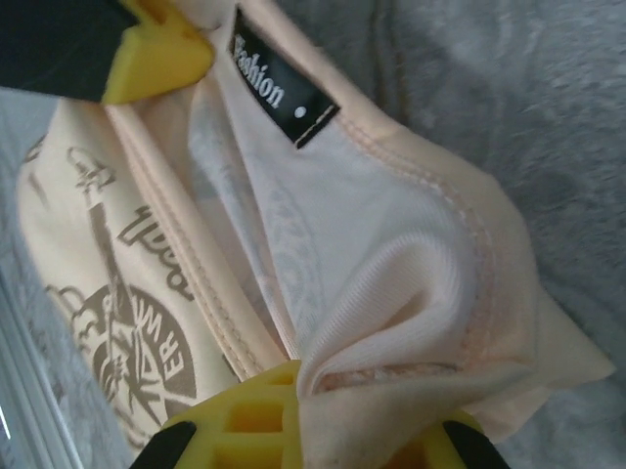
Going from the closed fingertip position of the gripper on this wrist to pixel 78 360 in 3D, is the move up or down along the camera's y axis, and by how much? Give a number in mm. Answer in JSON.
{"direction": "down", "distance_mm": 49}

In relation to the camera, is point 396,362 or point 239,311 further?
point 239,311

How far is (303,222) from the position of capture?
4.02 inches

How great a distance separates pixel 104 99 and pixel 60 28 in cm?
2.5

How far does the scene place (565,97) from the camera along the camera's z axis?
0.099 metres

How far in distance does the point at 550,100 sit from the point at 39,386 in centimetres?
37.4

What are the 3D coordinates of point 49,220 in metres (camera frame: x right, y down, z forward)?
(-0.101, -0.006, 0.145)

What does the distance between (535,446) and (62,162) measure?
17.9cm

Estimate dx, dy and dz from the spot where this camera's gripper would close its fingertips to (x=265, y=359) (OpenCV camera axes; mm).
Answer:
(-14, -2, 10)

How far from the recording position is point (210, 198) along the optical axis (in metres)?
0.122

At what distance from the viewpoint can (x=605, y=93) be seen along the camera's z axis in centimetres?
9.4

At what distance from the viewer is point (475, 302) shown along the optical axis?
0.224ft

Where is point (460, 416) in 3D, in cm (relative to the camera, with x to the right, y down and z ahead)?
(2.5, 3.1, 6.4)

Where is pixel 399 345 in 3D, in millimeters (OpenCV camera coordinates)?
(15, 20, 67)

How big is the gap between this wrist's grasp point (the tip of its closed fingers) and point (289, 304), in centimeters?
2.1

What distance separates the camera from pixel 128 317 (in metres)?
0.125

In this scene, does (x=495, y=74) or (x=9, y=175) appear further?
(x=9, y=175)

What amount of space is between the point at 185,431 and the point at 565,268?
0.324 ft

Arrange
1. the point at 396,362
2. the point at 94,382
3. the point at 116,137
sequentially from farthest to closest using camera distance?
the point at 94,382 → the point at 116,137 → the point at 396,362

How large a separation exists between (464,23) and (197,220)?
9.9cm

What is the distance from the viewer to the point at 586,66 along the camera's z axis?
9.6cm

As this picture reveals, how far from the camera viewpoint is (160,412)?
0.382 feet

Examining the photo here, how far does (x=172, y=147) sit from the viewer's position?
0.430 ft

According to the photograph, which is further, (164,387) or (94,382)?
(94,382)

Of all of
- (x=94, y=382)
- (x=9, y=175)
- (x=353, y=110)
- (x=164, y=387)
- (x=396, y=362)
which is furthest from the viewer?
(x=9, y=175)

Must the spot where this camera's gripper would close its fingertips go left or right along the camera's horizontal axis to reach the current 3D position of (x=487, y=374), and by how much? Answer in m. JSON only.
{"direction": "right", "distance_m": 0.029}

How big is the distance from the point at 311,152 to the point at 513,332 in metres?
0.063
